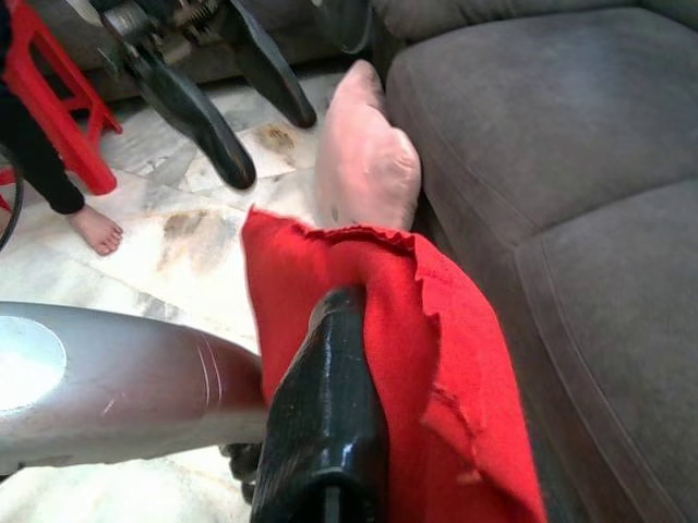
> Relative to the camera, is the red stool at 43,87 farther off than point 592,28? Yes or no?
Yes.
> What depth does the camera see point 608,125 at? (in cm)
About 61.9 cm.
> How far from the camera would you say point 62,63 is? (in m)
About 1.280 m.
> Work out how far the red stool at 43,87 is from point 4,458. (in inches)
About 45.5 in.
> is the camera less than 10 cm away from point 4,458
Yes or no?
No.
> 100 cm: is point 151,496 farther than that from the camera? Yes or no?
No.
